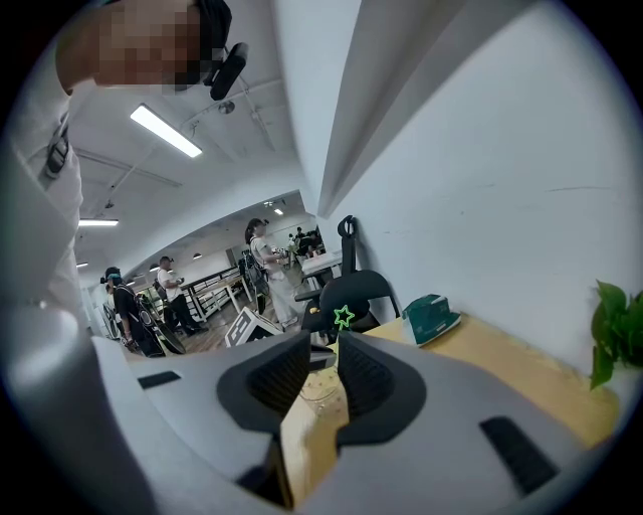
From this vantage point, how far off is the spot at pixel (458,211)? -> 32 cm
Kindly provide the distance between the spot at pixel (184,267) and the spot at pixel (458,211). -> 659 cm
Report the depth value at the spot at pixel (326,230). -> 325 cm
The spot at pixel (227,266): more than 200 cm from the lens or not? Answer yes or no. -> Yes
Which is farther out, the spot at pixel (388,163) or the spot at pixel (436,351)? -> The spot at pixel (388,163)
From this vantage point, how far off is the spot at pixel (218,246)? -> 433 cm
